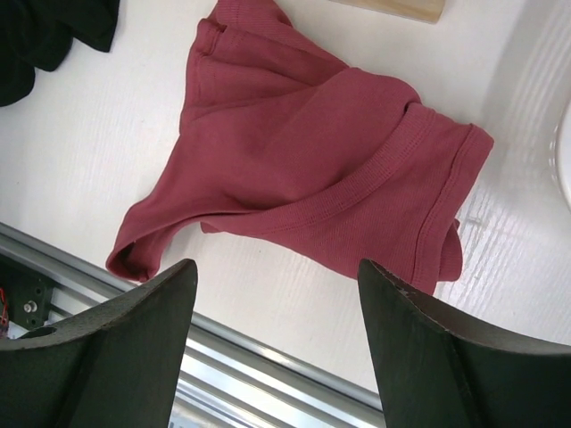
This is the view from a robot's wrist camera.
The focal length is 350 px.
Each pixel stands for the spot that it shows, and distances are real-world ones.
The spot at pixel [4, 193] and the spot at pixel [257, 162] sit about 0.339 meters from each other.
From where the picture was taken, the spot at pixel [417, 200] is about 0.228 meters away.
Ranking the spot at pixel [498, 47] and the spot at pixel [4, 193] by depth, the farther comes out as the spot at pixel [4, 193].
The spot at pixel [208, 181] lies at roughly 0.300 meters from the camera.
The spot at pixel [555, 97] has a depth from the camera of 0.246 meters.
Seen from the camera, the spot at pixel [231, 332] lies further off than the spot at pixel [257, 162] by about 0.081 meters.
Between the spot at pixel [498, 47] and the spot at pixel [555, 97], the distance is 0.054 meters.
